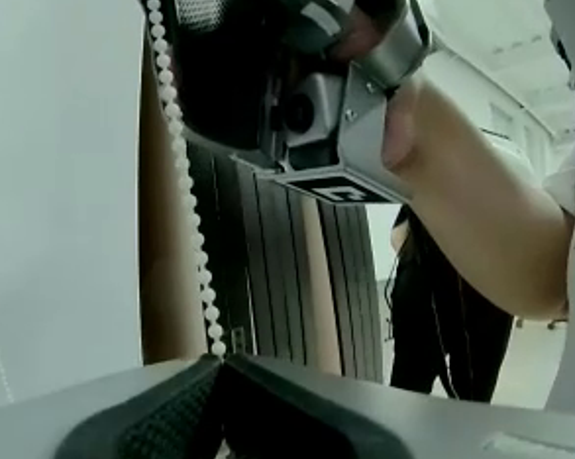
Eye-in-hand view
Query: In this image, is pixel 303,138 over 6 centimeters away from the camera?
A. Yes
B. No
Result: A
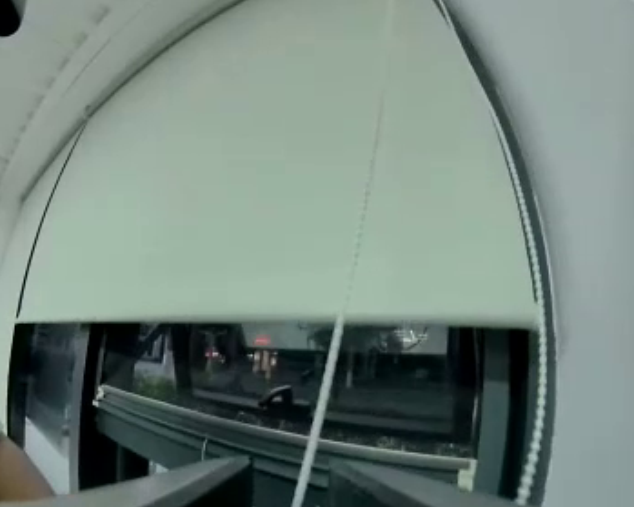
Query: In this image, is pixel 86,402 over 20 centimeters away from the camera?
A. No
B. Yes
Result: B
